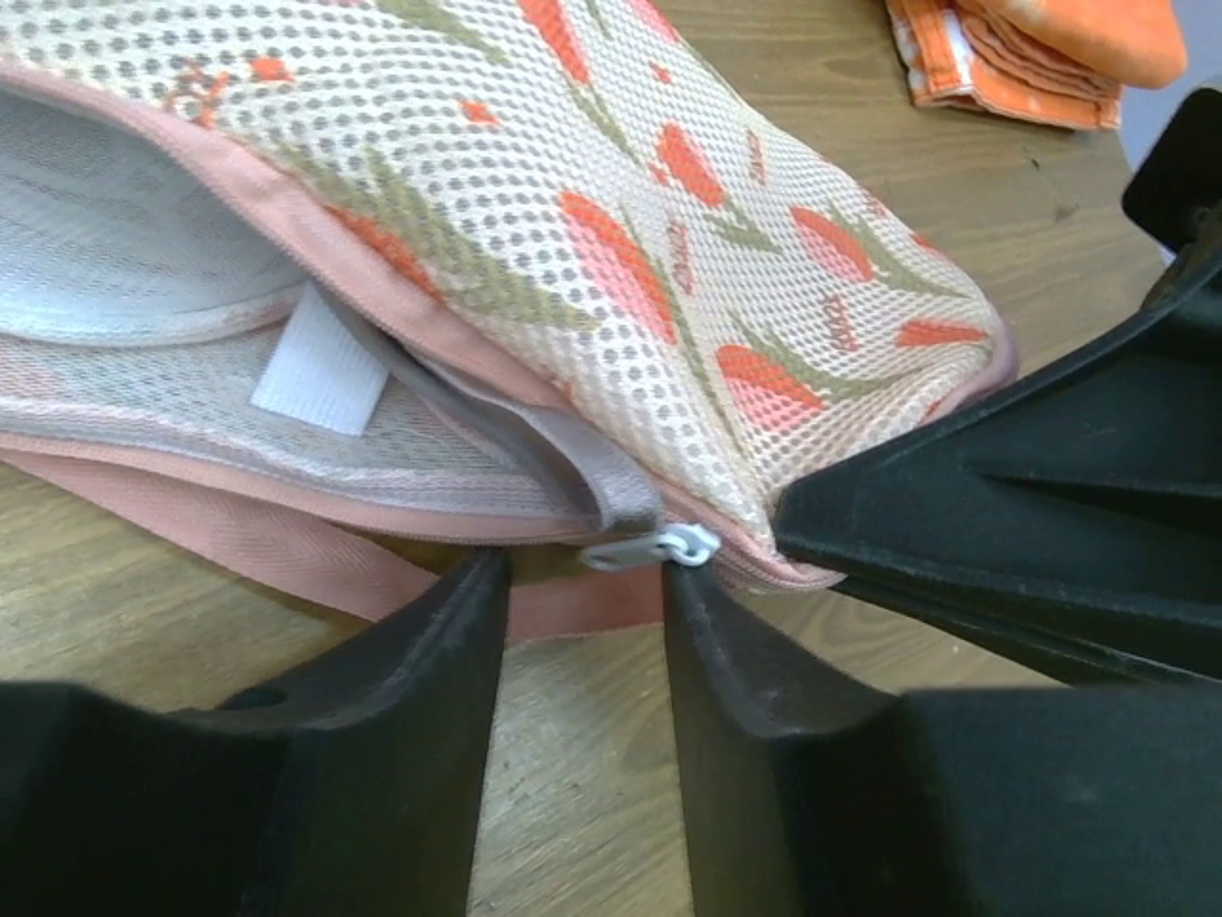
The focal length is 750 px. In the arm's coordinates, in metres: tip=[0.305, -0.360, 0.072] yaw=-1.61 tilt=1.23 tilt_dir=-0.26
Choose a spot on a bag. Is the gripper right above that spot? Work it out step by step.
Bag: at (464, 272)
Where the gripper would land: (584, 561)
Gap right in the picture: about -0.039 m
Gap up in the picture: about 0.036 m
Picture right, in the arm's axes = (cos(yaw), sin(yaw)) = (cos(-1.61), sin(-1.61)) = (-0.039, -0.999)
Picture up, in the arm's axes = (-sin(yaw), cos(yaw)) = (0.999, -0.039)
Move = gap right * picture right + gap up * picture up = -0.039 * (-0.039, -0.999) + 0.036 * (0.999, -0.039) = (0.037, 0.038) m
Target = tip + move = (0.305, -0.360) + (0.037, 0.038) = (0.342, -0.322) m
Distance to move = sqrt(0.037^2 + 0.038^2) = 0.053 m
Lined up (within 0.02 m)? 0.053 >= 0.02, so no
